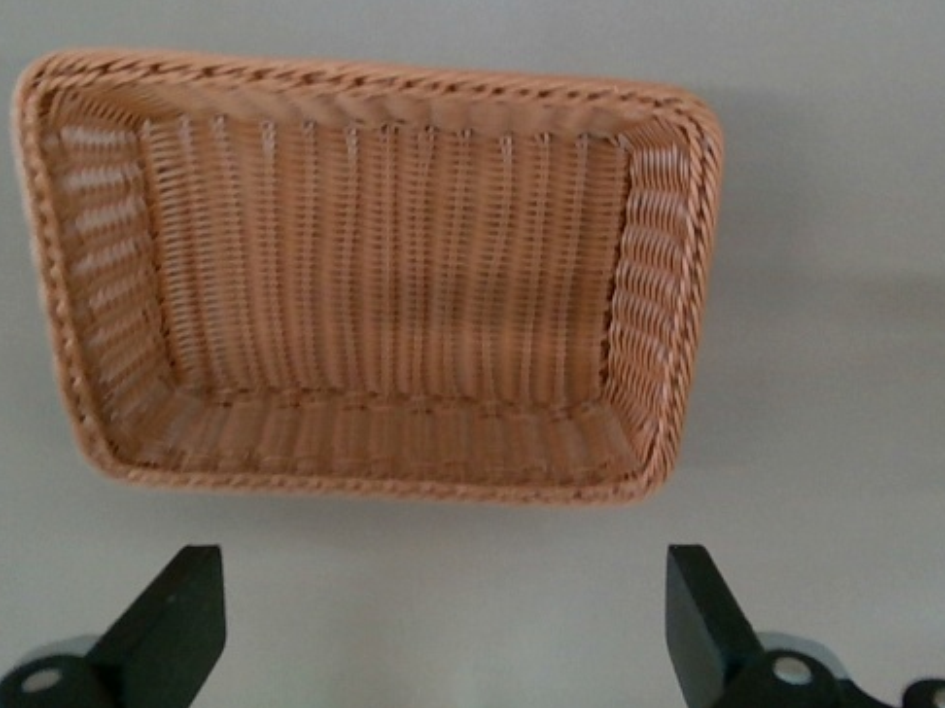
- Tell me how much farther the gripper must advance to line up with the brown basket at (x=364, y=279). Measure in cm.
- roughly 29.0 cm
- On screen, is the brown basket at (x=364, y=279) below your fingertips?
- no
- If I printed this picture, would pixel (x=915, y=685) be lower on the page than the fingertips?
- yes
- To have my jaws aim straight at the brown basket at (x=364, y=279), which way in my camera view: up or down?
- up
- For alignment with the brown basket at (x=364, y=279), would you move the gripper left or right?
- left
